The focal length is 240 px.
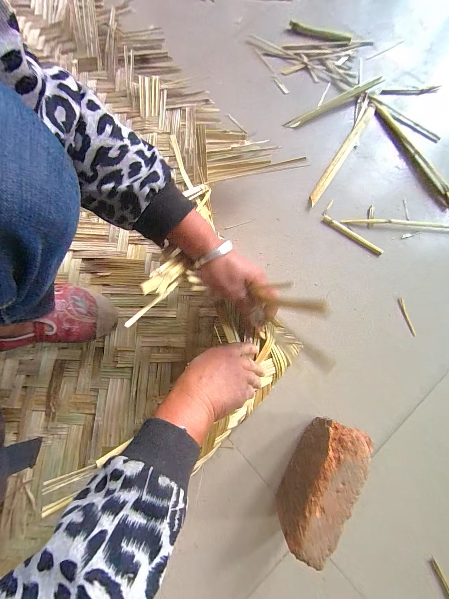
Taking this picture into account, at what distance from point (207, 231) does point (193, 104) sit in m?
0.399

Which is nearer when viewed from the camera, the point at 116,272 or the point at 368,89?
the point at 116,272

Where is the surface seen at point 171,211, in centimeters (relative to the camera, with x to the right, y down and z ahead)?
(-6.1, -10.0, 27.5)

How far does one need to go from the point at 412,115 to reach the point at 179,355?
84.0cm

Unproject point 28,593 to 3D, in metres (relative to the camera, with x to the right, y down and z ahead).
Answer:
(-0.129, 0.193, 0.158)

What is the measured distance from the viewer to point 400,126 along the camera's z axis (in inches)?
22.99

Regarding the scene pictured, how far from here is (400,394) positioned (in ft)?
1.373

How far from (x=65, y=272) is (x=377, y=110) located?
784mm

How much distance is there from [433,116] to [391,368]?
687 millimetres

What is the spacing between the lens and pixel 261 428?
16.12 inches

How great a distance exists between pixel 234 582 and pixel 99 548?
1.108ft

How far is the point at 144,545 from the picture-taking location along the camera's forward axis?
176 mm

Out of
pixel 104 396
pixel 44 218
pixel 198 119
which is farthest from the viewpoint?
pixel 198 119

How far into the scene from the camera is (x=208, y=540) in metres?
0.370

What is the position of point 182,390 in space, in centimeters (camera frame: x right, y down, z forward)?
(-4.7, 10.2, 27.0)

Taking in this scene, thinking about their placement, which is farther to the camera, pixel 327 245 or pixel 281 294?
pixel 327 245

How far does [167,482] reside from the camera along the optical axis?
0.199m

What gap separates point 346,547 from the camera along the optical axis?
411 mm

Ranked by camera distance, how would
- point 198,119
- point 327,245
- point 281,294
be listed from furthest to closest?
point 198,119, point 327,245, point 281,294

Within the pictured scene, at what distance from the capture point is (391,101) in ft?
1.990

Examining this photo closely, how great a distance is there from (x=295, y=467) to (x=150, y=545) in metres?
0.262

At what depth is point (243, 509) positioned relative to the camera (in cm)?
37.9
